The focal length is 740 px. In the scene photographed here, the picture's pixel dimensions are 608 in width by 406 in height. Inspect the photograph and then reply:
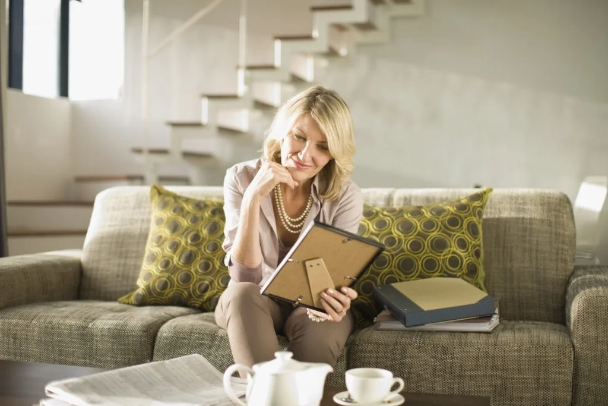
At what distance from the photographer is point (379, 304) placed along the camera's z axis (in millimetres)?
2293

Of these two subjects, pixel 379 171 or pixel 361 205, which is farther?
pixel 379 171

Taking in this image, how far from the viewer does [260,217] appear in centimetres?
210

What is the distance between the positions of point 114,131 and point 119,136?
6cm

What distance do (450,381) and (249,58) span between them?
14.0 feet

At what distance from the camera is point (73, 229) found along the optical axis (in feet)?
17.1

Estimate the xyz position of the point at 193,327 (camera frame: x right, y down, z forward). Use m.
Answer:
(-0.32, 0.36, 2.14)

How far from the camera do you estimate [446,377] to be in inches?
78.0

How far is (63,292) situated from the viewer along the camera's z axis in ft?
8.63

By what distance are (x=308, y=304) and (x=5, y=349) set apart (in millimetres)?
1066

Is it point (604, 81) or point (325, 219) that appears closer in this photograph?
point (325, 219)

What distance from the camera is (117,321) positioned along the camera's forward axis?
2.20 m

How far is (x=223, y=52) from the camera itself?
5867 mm

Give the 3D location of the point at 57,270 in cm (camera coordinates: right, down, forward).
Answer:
(-87, 24, 261)

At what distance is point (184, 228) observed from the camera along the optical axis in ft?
8.39

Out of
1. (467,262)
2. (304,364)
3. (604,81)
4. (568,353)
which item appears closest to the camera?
(304,364)

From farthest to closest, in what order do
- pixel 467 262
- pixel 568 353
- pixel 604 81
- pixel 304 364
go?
1. pixel 604 81
2. pixel 467 262
3. pixel 568 353
4. pixel 304 364

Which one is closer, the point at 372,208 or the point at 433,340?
the point at 433,340

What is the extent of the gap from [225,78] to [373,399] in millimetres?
4880

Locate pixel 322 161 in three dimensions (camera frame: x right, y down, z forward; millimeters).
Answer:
(51, -113, 2010)

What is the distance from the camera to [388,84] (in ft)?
17.7

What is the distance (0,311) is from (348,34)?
379 cm

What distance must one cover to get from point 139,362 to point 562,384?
1.18 metres
